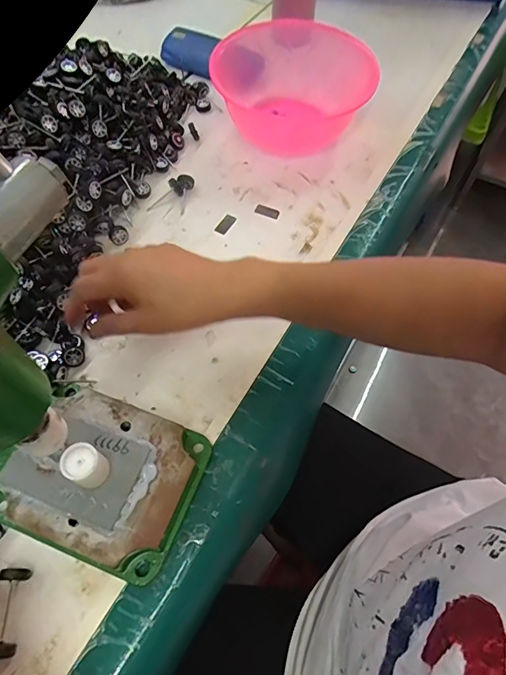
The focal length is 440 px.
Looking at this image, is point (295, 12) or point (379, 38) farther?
point (379, 38)

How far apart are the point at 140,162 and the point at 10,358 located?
1.284 feet

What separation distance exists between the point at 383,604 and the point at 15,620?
267mm

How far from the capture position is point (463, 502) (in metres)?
0.443

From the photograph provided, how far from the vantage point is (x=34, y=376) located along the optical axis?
0.202m

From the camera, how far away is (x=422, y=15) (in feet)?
2.574

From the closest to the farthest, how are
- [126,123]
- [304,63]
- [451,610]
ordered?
[451,610]
[126,123]
[304,63]

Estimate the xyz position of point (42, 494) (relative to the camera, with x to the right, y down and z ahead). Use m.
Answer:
(-0.151, 0.113, 0.318)

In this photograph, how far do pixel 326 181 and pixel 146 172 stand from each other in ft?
0.712

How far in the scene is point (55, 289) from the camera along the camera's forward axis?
426mm

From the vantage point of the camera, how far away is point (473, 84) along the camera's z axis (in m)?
0.668

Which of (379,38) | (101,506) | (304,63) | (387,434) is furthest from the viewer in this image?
(387,434)

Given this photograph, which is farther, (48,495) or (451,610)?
(48,495)

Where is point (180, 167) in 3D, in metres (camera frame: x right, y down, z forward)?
(-0.089, -0.208, 0.541)

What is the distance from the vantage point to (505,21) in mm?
764

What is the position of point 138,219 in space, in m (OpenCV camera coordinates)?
(-0.130, -0.135, 0.503)

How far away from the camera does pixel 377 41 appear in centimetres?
83.6

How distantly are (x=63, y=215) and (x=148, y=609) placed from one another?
35.7 cm

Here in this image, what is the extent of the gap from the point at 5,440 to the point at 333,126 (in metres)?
0.520

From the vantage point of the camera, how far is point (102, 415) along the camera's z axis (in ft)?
1.168

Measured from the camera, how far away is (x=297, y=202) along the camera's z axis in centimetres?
51.8

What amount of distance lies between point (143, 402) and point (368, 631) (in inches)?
9.98

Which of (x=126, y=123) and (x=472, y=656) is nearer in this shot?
(x=472, y=656)
